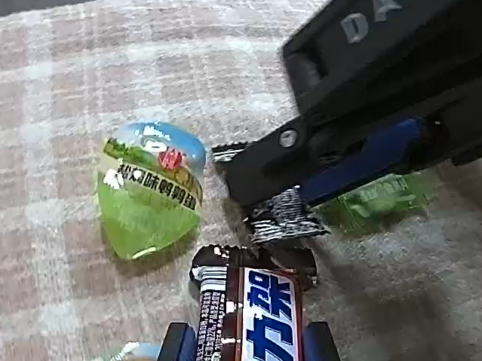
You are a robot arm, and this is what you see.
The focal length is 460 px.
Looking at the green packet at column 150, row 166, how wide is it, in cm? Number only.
3.6
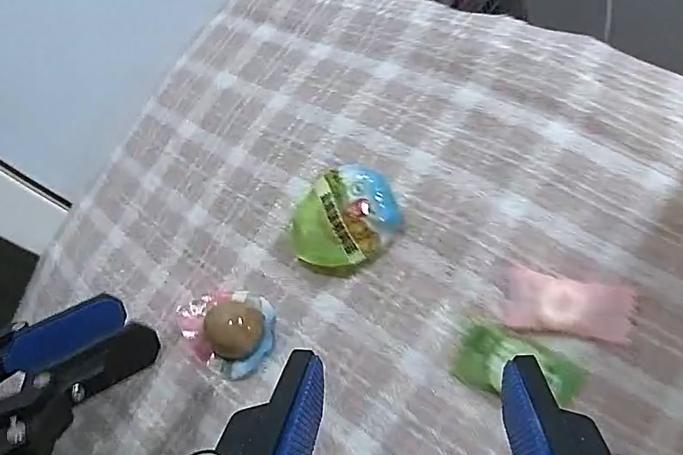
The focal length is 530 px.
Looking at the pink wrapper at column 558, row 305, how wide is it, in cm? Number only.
2.0
